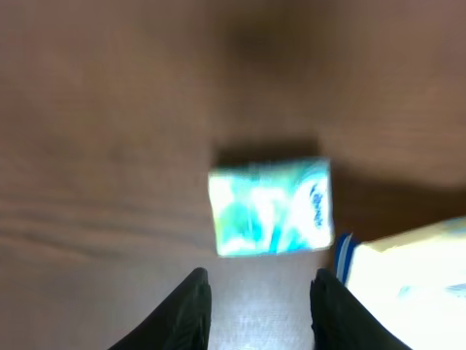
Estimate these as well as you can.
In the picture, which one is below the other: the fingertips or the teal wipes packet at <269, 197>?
the fingertips
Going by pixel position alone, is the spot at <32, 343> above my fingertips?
no
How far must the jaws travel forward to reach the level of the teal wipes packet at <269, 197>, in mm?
90 mm
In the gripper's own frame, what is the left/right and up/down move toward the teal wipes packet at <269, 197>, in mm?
7 mm right / 21 mm down
